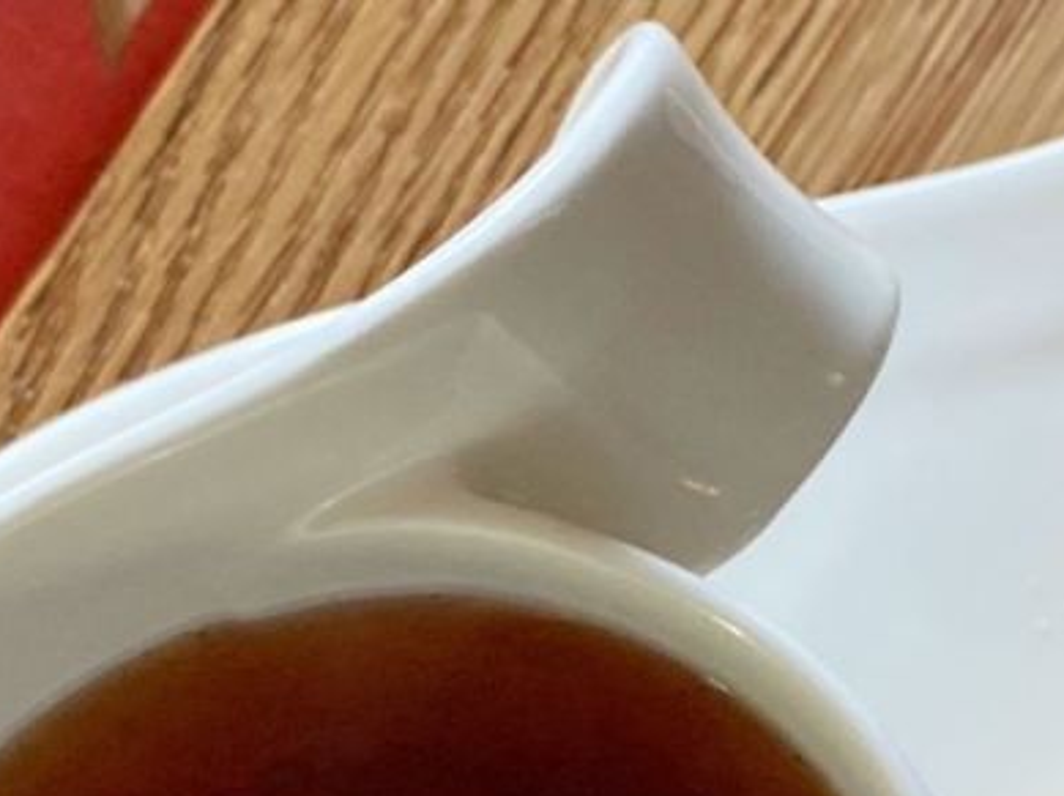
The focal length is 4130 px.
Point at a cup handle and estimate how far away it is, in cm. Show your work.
Location: (627, 326)
Edge pixels: (337, 425), (868, 250)
Span in the image = √((868 - 337)² + (425 - 250)²) = 559 px
Real span ≈ 4.0 cm
Distance from the camera = focal length · real span / span in the image = 4130 · 4.0 / 559 = 29.6 cm
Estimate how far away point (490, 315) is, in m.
0.289
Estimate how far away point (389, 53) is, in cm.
35.8
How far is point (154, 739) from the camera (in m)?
0.321
